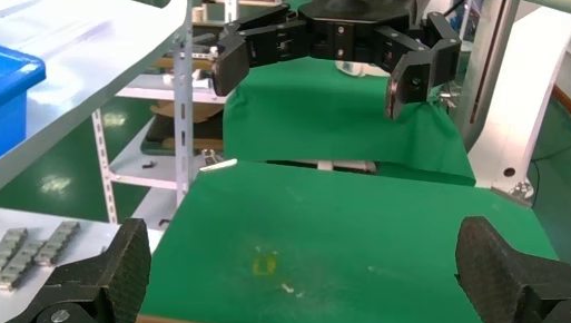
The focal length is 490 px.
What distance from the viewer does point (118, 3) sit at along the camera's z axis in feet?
2.347

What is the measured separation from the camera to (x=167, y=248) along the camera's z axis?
687 mm

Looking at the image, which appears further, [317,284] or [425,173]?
[425,173]

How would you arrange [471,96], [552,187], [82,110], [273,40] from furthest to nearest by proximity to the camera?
[552,187]
[471,96]
[82,110]
[273,40]

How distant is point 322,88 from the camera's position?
4.440ft

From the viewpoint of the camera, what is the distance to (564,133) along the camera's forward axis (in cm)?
318.7

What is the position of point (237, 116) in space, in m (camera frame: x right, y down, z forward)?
(-0.139, -0.127, 1.404)

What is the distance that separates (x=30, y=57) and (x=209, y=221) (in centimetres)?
42.2

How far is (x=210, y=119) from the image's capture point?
5.477 ft

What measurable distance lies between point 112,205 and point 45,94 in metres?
1.385

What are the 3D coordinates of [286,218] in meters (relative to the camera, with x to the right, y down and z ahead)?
(0.001, 0.092, 0.770)

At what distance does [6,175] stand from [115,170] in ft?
4.397

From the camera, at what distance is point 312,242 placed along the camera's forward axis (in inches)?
28.46

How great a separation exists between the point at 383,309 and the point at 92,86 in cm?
43.5

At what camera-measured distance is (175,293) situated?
613 mm

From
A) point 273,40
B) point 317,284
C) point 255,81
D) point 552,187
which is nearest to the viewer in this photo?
point 273,40

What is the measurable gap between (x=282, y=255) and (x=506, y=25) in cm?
139.8

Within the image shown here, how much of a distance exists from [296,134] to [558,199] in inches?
68.17

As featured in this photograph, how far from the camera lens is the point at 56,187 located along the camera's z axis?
85.12 inches

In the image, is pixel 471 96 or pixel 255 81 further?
pixel 471 96

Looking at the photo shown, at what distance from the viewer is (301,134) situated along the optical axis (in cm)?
141.3

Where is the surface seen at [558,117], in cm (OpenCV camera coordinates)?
(186.2, -29.6, 339.9)

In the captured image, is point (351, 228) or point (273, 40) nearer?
point (273, 40)
